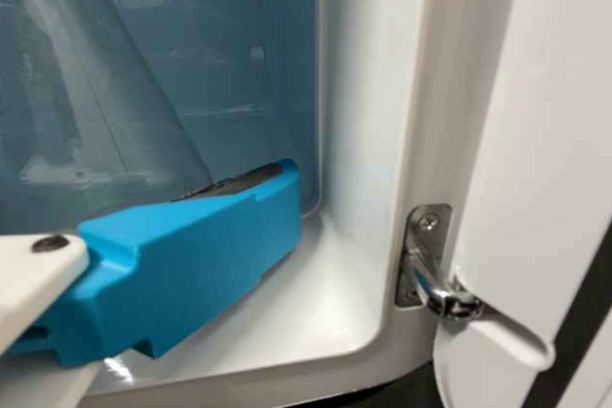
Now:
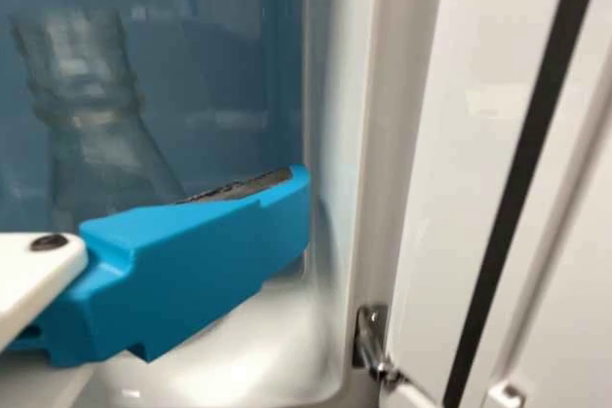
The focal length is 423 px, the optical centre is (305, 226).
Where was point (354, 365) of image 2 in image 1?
[397, 302]
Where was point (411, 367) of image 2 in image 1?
[498, 290]
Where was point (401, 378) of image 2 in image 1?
[478, 308]
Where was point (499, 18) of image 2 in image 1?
out of view
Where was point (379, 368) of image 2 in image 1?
[444, 297]
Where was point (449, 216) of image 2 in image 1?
out of view
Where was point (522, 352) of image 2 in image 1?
out of view
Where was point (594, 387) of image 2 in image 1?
out of view
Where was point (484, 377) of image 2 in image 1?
out of view
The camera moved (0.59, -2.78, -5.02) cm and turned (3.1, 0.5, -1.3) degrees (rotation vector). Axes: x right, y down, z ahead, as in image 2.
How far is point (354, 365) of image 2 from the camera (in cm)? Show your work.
Match in image 1: (397, 302)
Lens distortion: small
Without the rotation = (397, 302) rotated by (-3.1, -0.5, 1.3) degrees = (392, 328)
Parallax in x = 392 − 354 = 38 px
Pixels from centre = 392 − 305 = 87 px
Depth = (focal length × move right − pixels from centre × move ahead) / parallax = (423 × 0.59 − 87 × (-5.02)) / 38 = (249.57 − (-436.74)) / 38 = 686.31 / 38 = 18.1 cm
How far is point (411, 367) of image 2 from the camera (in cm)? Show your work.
Match in image 1: (498, 290)
Lens distortion: small
Without the rotation = (498, 290) rotated by (-3.1, -0.5, 1.3) degrees = (494, 318)
Parallax in x = 494 − 411 = 83 px
Pixels from centre = 494 − 305 = 189 px
Depth = (focal length × move right − pixels from centre × move ahead) / parallax = (423 × 0.59 − 189 × (-5.02)) / 83 = (249.57 − (-948.78)) / 83 = 1198.35 / 83 = 14.4 cm
